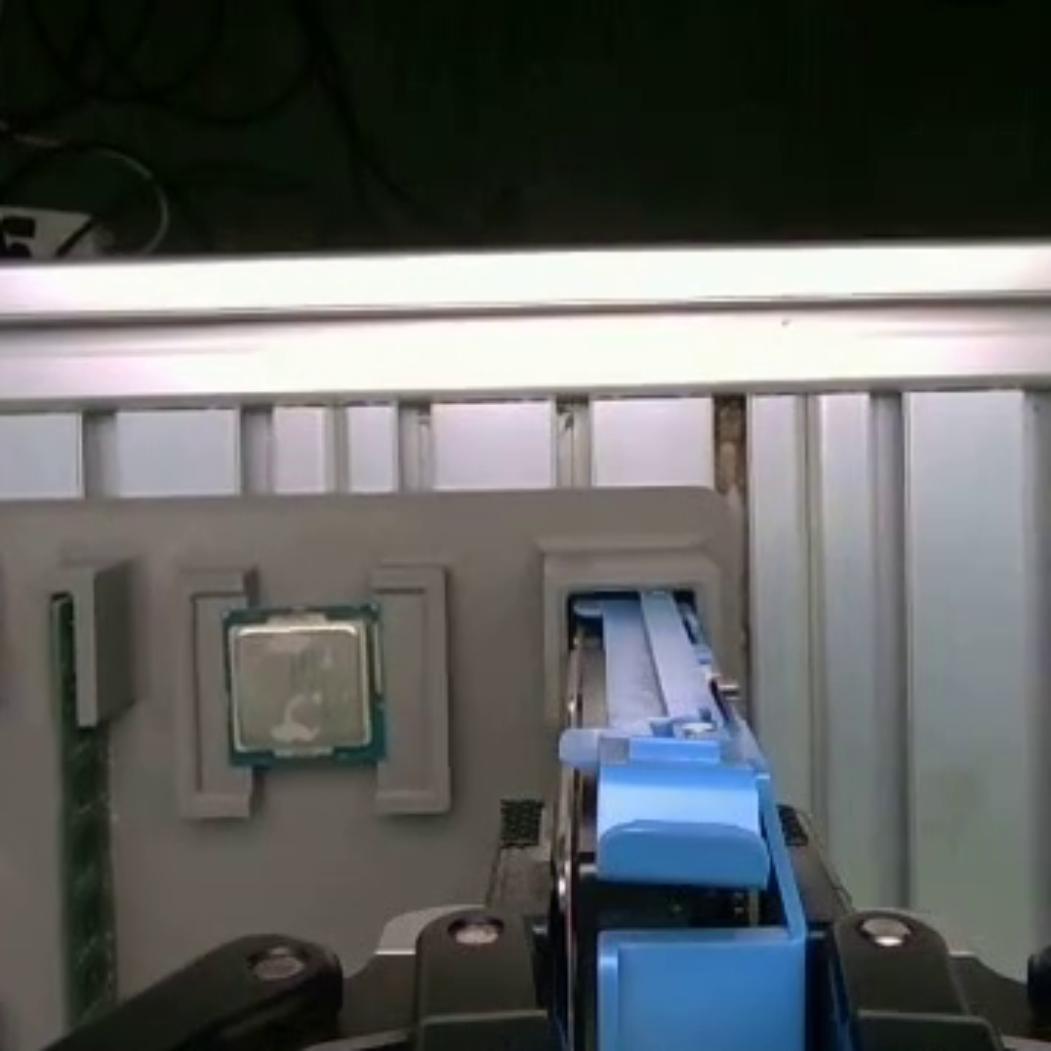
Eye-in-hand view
1. Estimate the processor chip at (305, 671)'s real width, not how big it looks in the image. Report lengths in inches.
1.4
2. At what distance from the camera does the processor chip at (305, 671) appear, in inches?
10.8
